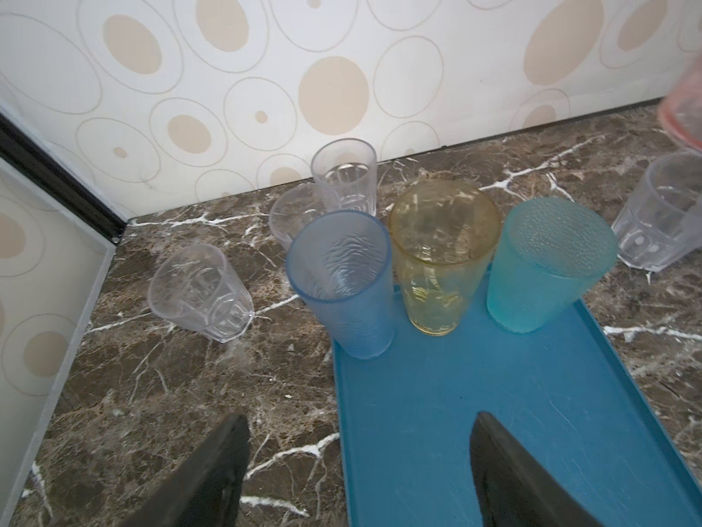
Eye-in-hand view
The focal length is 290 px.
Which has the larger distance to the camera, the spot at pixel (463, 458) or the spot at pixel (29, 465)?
spot at pixel (29, 465)

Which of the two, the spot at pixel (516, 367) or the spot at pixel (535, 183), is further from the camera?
spot at pixel (535, 183)

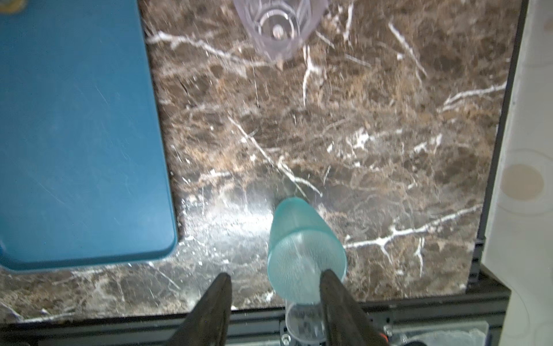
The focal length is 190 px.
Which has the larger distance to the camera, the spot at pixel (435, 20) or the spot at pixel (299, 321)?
spot at pixel (299, 321)

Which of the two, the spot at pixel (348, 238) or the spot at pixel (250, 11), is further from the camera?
spot at pixel (348, 238)

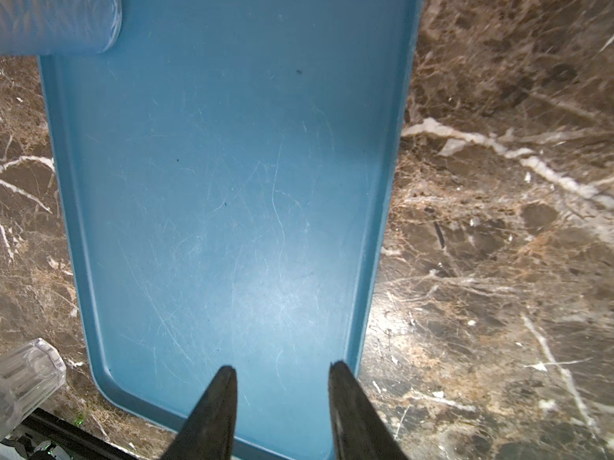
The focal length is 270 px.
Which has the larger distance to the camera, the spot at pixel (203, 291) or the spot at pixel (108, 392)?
spot at pixel (108, 392)

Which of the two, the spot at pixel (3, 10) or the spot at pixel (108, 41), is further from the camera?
spot at pixel (108, 41)

